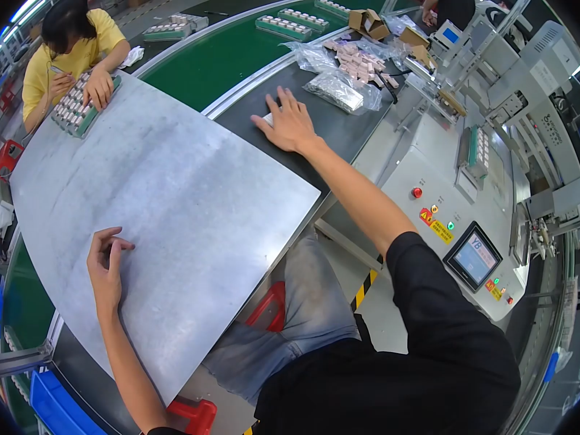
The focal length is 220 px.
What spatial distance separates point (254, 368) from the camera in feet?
1.449

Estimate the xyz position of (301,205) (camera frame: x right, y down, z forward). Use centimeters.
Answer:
(2.0, -2.1, 39.3)

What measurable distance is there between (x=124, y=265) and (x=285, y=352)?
40.3cm

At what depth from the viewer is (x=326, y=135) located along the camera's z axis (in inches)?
20.88

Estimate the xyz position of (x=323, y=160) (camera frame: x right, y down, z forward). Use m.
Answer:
(0.057, -0.097, 0.368)

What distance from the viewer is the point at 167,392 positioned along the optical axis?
0.860ft

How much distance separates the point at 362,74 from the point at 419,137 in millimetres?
269

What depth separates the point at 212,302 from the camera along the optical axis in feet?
1.062

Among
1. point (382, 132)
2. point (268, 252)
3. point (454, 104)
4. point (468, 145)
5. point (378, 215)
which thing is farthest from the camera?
point (382, 132)

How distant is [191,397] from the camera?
822mm

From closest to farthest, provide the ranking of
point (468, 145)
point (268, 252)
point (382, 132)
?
1. point (268, 252)
2. point (468, 145)
3. point (382, 132)

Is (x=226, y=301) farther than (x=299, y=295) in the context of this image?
No

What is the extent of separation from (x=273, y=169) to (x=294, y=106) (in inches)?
6.38

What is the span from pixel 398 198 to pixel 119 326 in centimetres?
62.5

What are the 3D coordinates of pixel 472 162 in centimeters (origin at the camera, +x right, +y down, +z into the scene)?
(45.5, -13.8, 40.3)

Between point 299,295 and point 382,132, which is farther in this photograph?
point 382,132

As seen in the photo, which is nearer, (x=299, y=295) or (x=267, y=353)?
(x=267, y=353)

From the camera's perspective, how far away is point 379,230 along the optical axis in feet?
1.039

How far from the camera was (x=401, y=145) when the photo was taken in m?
0.631

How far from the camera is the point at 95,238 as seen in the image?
9.84 inches

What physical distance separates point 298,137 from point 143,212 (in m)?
0.320

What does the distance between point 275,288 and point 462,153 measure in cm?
89.1

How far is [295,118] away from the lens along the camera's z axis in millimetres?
417
